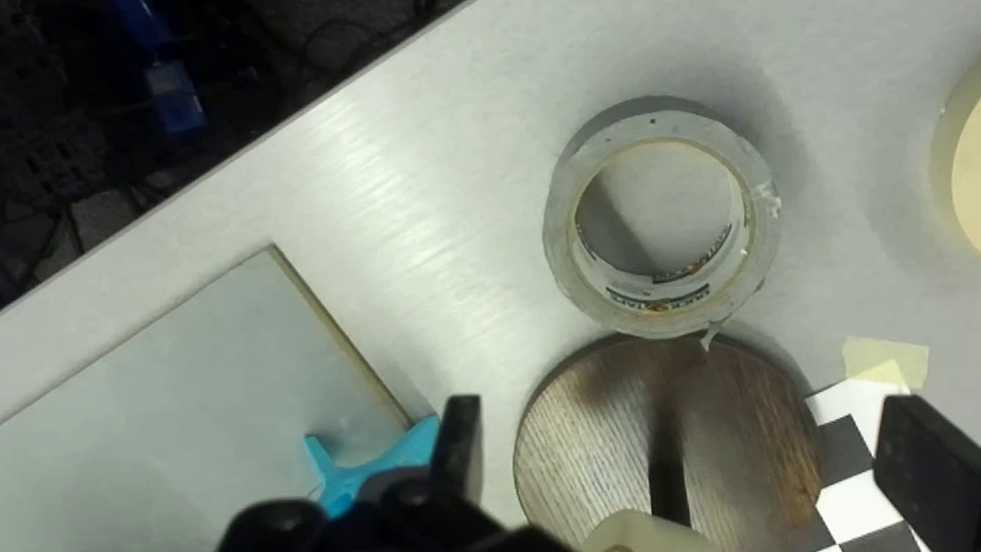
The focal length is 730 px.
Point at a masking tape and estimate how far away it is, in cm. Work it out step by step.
Pixel: (889, 362)
Endpoints: (844, 357), (927, 368)
Size in pixels = √((927 - 844)² + (368 - 357)²) = 84 px
Actual size ≈ 4.4 cm
Depth = focal length · actual size / size in pixels = 730 · 4.4 / 84 = 38.2 cm
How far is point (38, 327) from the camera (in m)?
0.433
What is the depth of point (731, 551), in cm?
43.5
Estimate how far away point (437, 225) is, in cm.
38.6
